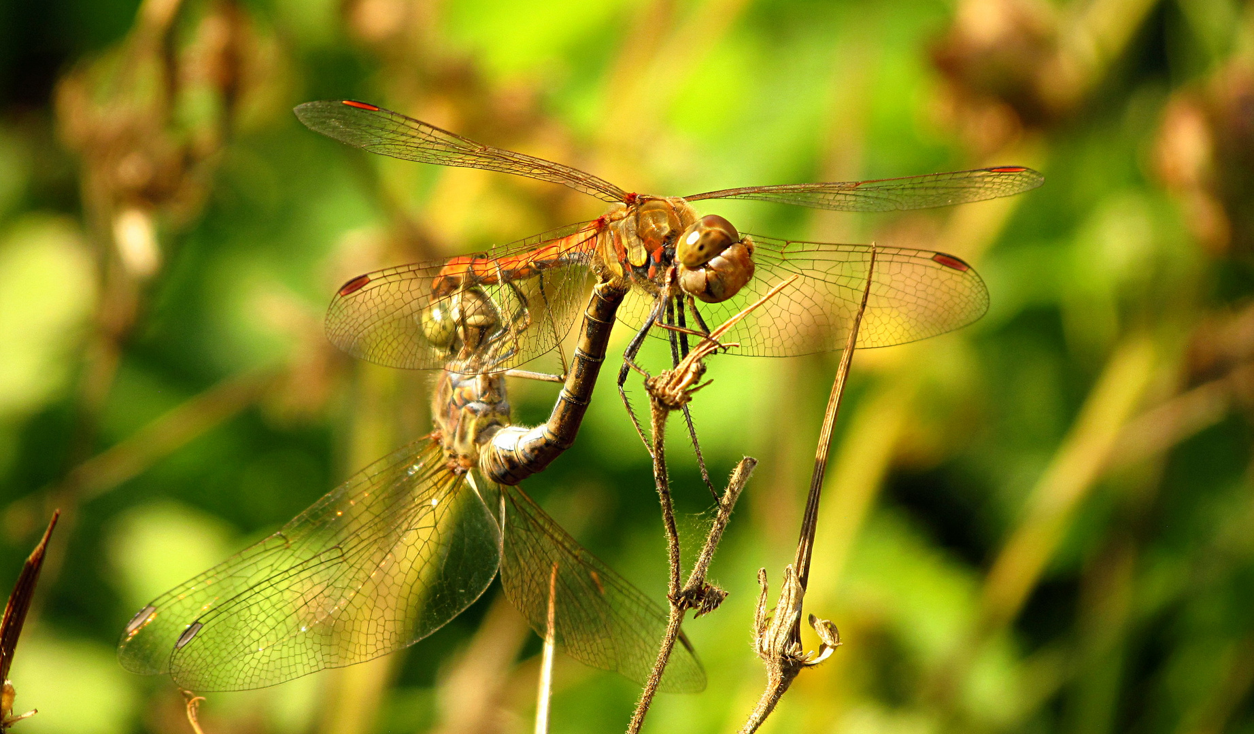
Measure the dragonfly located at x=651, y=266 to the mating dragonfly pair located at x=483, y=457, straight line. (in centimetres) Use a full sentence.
Measured point to point, the dragonfly located at x=651, y=266 and the mating dragonfly pair located at x=483, y=457 are 2.0 cm apart.
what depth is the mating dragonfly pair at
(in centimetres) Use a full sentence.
The camera is separated from the mating dragonfly pair by 11.3 cm.
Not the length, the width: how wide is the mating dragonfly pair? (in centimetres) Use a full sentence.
The physical width of the mating dragonfly pair comes out to 5.7 cm.
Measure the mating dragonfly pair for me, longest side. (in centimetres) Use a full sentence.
The overall length of the mating dragonfly pair works out to 8.4 cm.
